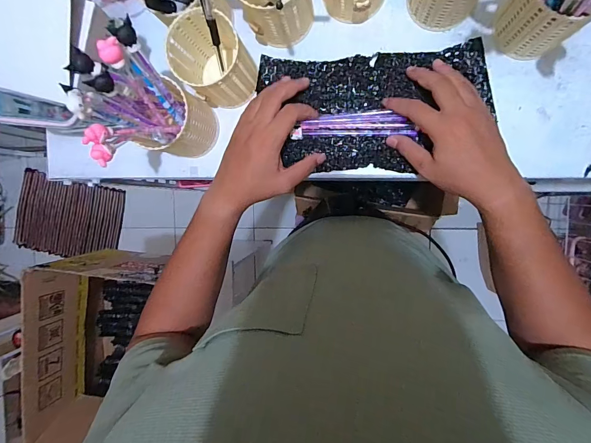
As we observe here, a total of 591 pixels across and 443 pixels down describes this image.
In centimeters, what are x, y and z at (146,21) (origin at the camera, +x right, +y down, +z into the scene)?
(-21.1, -28.4, 48.3)

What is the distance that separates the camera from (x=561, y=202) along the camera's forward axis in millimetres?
1341

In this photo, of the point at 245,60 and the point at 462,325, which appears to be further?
the point at 245,60

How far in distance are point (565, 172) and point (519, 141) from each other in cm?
6.7

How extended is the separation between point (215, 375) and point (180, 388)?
34 mm

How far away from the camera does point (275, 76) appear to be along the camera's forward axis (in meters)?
0.465

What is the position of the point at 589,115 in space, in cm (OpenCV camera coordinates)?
(35.6, -12.8, 41.1)

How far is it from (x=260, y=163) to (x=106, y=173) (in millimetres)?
266

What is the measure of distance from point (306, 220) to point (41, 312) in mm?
597

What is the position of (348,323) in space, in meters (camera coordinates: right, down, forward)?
(0.046, 0.090, 0.298)

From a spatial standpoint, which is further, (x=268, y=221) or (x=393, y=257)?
(x=268, y=221)

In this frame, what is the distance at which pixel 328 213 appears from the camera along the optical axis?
25.49 inches

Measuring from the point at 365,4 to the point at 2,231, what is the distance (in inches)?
77.40

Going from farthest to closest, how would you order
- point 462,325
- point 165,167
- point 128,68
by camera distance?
point 165,167
point 128,68
point 462,325

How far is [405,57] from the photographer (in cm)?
43.5

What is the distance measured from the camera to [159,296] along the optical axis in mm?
456

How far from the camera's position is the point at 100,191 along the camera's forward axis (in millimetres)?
1646

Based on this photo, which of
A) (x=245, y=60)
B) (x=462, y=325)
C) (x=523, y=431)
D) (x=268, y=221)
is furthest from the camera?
(x=268, y=221)

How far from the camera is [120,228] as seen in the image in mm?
1655

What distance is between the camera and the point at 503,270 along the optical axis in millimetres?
414

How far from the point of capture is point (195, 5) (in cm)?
37.7

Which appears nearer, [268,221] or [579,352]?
[579,352]

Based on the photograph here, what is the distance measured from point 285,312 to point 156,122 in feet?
0.938
